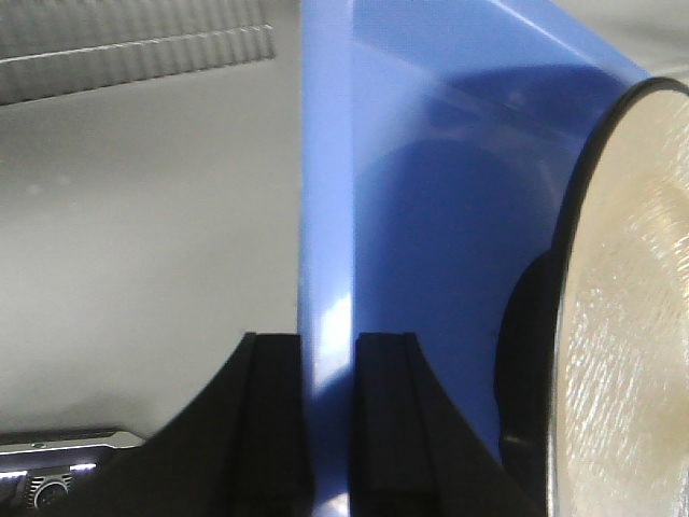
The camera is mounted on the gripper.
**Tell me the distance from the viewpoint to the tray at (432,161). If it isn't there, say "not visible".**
20.6 centimetres

